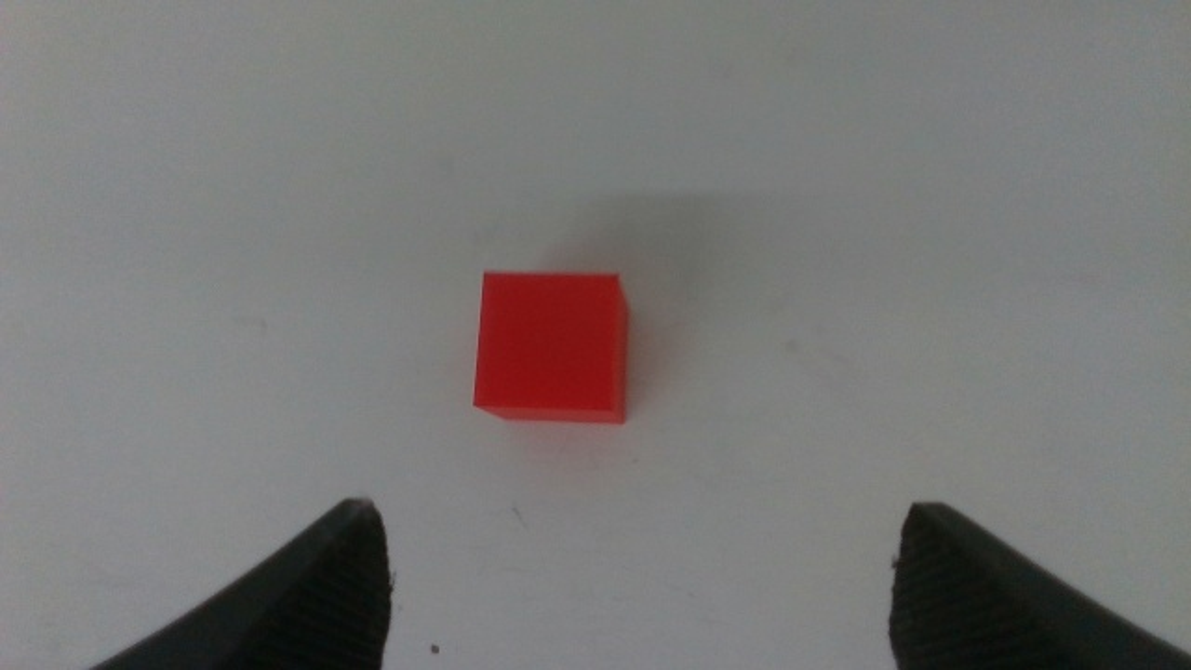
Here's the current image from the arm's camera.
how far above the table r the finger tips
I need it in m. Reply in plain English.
The drop is 0.216 metres.

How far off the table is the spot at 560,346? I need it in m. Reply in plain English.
It's 0.056 metres up.

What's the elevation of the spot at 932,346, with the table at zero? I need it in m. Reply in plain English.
Its height is 0.000 metres.

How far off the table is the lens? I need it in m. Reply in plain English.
It's 0.338 metres up.

